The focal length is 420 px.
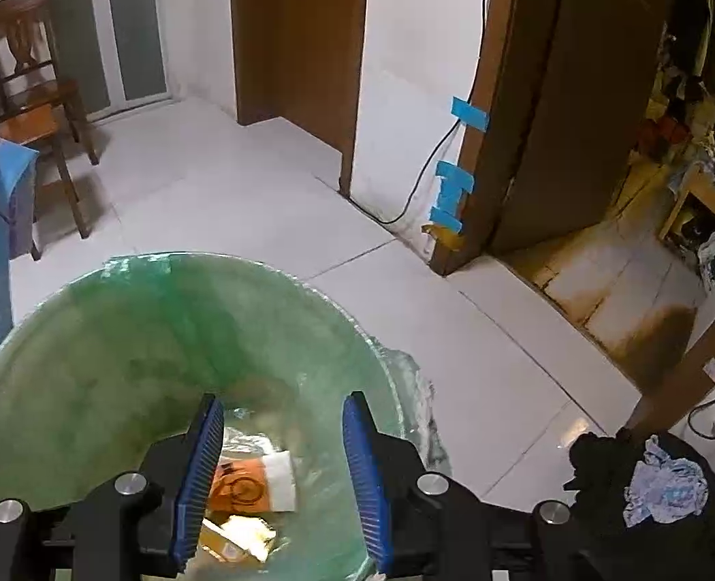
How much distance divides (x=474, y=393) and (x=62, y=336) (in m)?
1.000

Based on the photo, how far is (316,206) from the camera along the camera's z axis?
1.548 metres

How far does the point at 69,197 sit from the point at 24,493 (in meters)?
1.400

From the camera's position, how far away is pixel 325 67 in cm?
163.1

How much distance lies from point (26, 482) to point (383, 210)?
1344 millimetres

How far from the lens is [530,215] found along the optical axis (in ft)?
4.630

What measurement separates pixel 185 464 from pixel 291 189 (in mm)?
1608

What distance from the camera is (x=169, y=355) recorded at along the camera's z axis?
1.049 ft

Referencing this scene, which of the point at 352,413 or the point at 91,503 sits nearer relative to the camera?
the point at 91,503

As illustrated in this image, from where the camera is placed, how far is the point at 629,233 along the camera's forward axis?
1.761 meters

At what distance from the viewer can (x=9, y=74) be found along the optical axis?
4.507ft

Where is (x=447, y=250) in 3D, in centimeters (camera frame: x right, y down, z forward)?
(28.1, -12.1, 127.6)

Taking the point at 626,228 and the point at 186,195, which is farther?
the point at 626,228

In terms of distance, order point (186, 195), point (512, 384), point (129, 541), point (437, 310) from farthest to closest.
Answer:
point (186, 195)
point (437, 310)
point (512, 384)
point (129, 541)

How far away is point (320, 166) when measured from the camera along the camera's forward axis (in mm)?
1750

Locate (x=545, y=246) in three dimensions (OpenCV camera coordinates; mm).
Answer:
(764, -176, 1565)

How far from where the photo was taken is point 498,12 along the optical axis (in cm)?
77.7

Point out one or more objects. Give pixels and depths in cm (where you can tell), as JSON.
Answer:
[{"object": "yellow wrapper", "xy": [237, 541]}, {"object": "orange-and-white wrapper", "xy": [247, 483]}, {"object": "plastic bag", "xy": [94, 351], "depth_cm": 28.2}, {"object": "wooden chair", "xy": [32, 85], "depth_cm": 152.0}]
